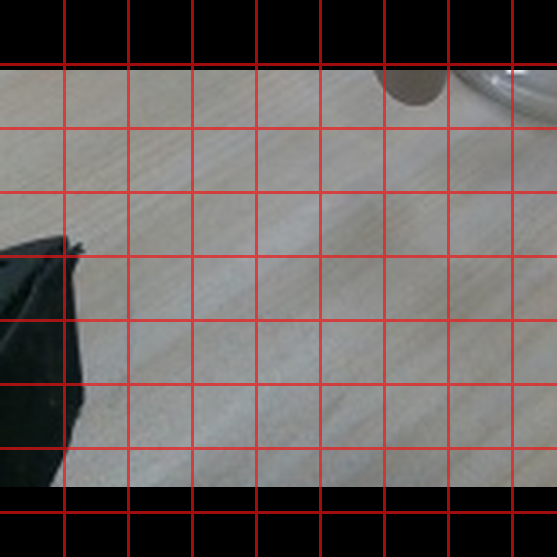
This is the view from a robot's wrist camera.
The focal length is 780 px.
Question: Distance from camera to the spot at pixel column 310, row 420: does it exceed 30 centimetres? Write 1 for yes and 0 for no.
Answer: 0

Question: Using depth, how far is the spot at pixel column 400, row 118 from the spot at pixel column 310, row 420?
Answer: 7.6 centimetres

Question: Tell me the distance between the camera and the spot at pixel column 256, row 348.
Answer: 14.7 centimetres

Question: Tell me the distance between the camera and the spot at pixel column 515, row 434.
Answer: 13.9 centimetres

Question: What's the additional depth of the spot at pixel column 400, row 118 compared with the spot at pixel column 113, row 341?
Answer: 3.1 centimetres

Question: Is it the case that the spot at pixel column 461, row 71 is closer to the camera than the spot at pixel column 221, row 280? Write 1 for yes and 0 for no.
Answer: 0

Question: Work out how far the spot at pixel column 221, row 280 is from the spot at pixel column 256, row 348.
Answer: 1.6 centimetres

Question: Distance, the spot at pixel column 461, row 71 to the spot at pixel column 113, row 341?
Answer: 10.4 centimetres

